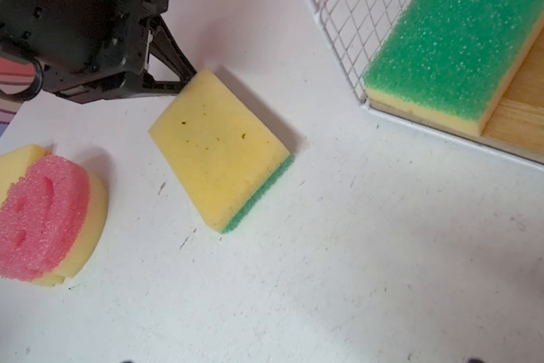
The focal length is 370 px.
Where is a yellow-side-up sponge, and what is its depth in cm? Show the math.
Location: (221, 141)
Edge pixels: (181, 184), (253, 113)
Span in pixels = √((253 - 181)² + (184 - 113)²) = 101 px
Physical span ≈ 7.1 cm
Distance = focal length × physical span / span in pixels = 370 × 7.1 / 101 = 26.0 cm
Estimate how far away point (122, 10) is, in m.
0.24
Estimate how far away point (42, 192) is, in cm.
31.9
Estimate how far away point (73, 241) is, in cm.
30.4
